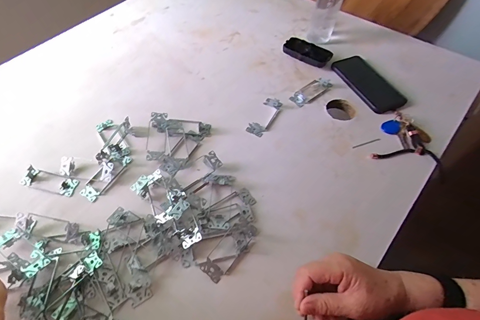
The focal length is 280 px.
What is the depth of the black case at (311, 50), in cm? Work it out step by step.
Endpoints: (284, 42), (328, 61)
Physical size ≈ 11.2 cm
Size in pixels = √((328 − 284)² + (61 − 42)²) = 48 px
Depth = focal length × physical size ÷ size in pixels = 280 × 11.2 ÷ 48 = 65.3 cm
